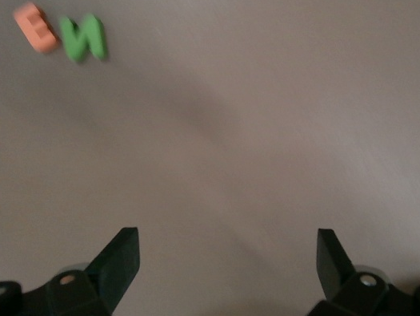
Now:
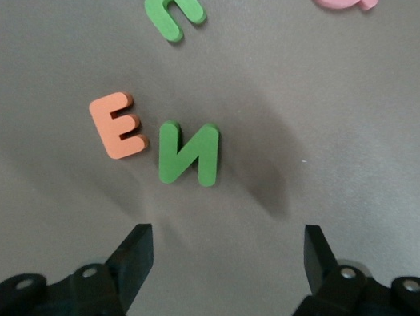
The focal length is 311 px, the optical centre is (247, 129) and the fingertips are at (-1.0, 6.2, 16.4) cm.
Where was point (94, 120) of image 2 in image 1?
[17, 23]
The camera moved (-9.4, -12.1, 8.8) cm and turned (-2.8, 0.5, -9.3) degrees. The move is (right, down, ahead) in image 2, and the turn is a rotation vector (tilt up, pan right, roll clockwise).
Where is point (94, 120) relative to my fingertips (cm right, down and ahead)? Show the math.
Same point in image 1: (17, 23)
Lens distortion: small
With the camera's turn undone = (17, 23) rotated by (2.8, -0.5, 9.3) degrees = (30, -32)
Parallax in y = -32 - 120 = -152 px
Pixels from centre = -32 - 129 = -161 px
Depth = (focal length × move down - pixels from centre × move ahead) / parallax = (311 × (-12.1) - (-161) × 8.8) / (-152) = (-3763.1 - (-1416.8)) / (-152) = -2346.3 / (-152) = 15.4 cm
Right of the camera = (x - centre x) × depth / focal length = (94 - 247) × 15.4 / 311 = -7.6 cm
Down from the camera = (y - centre y) × depth / focal length = (120 - 129) × 15.4 / 311 = -0.4 cm
Offset = (right, down, depth) - fingertips = (-7.6, -0.4, 15.4) - (-1.0, 6.2, 16.4) = (-6.6, -6.6, -1.0) cm
Is that point where the fingertips would close? no
